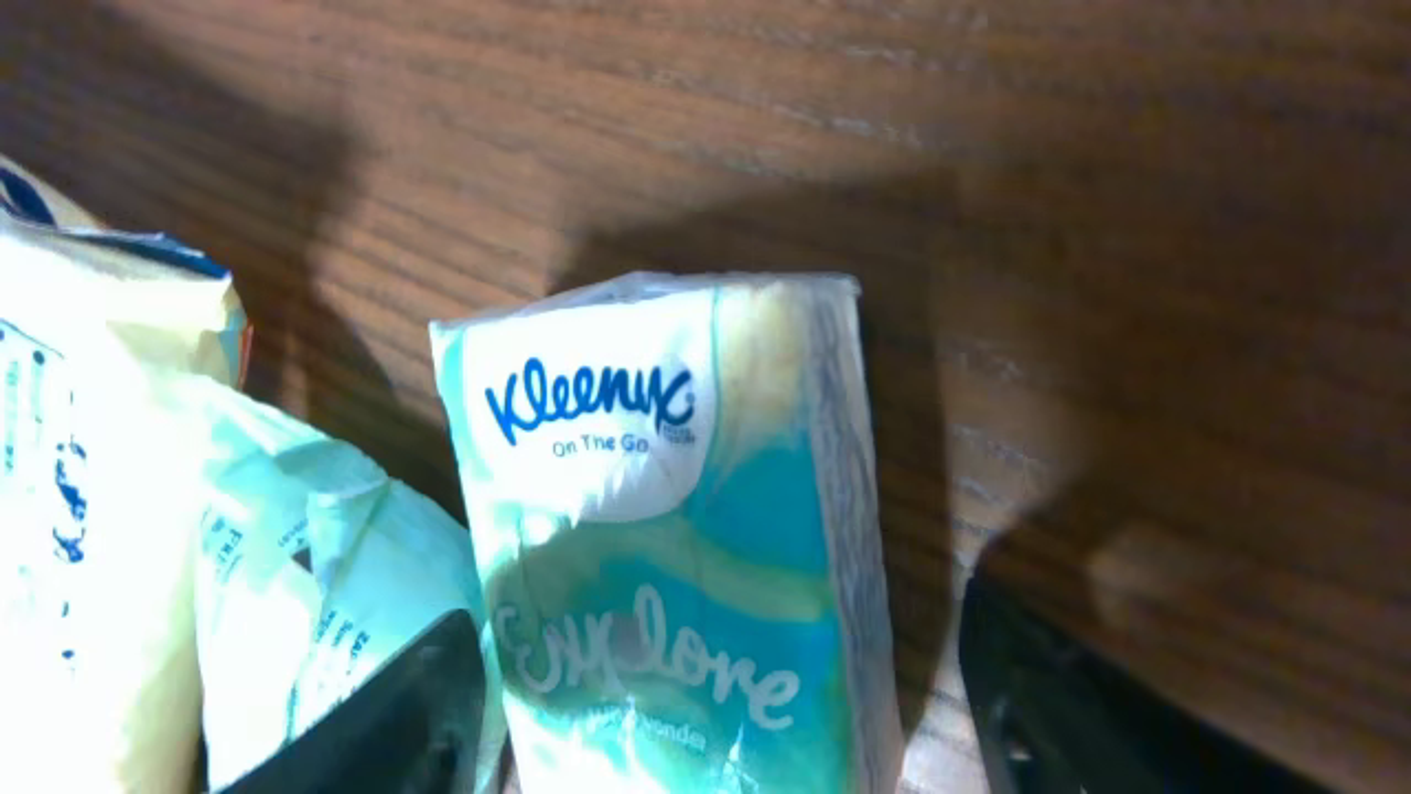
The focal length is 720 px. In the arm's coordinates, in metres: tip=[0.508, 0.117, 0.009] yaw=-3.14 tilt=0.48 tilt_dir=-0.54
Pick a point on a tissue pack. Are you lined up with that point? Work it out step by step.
Tissue pack: at (684, 530)
Going straight down, the gripper lands at: (697, 656)
Gap right in the image ≈ 0.004 m
Gap up in the image ≈ 0.023 m
Image right, in the arm's axes = (cos(yaw), sin(yaw)) = (cos(-3.14), sin(-3.14)) = (-1.000, -0.002)
Image up, in the arm's axes = (-sin(yaw), cos(yaw)) = (0.002, -1.000)
Move = gap right · image right + gap up · image up = 0.004 · (-1.000, -0.002) + 0.023 · (0.002, -1.000) = (-0.004, -0.023) m
Target = tip + move = (0.508, 0.117) + (-0.004, -0.023) = (0.504, 0.094) m
Length of the move = √((-0.004)² + (-0.023)²) = 0.023 m
Lined up (within 0.02 m)? 0.023 ≥ 0.02, so no
